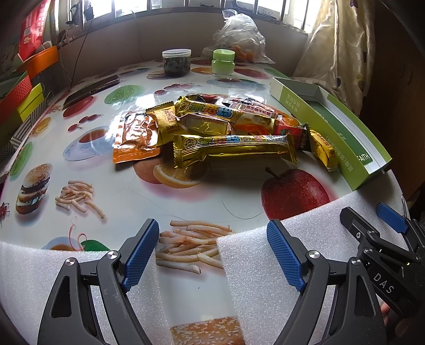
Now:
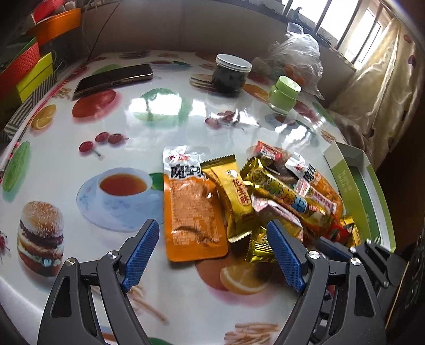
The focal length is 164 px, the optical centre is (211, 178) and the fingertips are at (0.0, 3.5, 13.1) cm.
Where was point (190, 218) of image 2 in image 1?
[132, 136]
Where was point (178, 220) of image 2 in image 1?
[124, 140]
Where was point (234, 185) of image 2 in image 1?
[165, 113]
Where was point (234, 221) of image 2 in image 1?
[160, 131]
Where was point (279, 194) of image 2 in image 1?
[203, 109]
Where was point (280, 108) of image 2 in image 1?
[222, 73]
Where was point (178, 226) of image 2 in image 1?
[123, 142]
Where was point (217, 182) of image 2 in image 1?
[154, 115]
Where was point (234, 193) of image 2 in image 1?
[163, 116]
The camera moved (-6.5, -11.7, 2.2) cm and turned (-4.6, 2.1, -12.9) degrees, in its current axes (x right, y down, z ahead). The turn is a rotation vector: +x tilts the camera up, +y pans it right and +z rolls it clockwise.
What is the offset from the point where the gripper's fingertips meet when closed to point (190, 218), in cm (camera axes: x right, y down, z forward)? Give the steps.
In image 1: (132, 136)
Lens distortion: too large to triangulate
Depth: about 14.0 cm
Right of the camera = (x - centre x) * depth / focal length = (190 - 211) * 14.0 / 164 = -1.8 cm
Down from the camera = (y - centre y) * depth / focal length = (218 - 178) * 14.0 / 164 = 3.4 cm
From the fingertips = (right, down, depth) - fingertips = (-1.8, 3.4, 14.0) - (0.0, 3.5, 13.1) = (-1.8, -0.1, 0.9) cm
Between the fingers? maybe
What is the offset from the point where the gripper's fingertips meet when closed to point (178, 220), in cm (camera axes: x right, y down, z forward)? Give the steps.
In image 1: (124, 140)
Lens distortion: too large to triangulate
Depth: about 13.6 cm
Right of the camera: about -2.9 cm
Down from the camera: about 3.7 cm
From the fingertips = (right, down, depth) - fingertips = (-2.9, 3.7, 13.6) - (0.0, 3.5, 13.1) = (-2.9, 0.2, 0.5) cm
Between the fingers? maybe
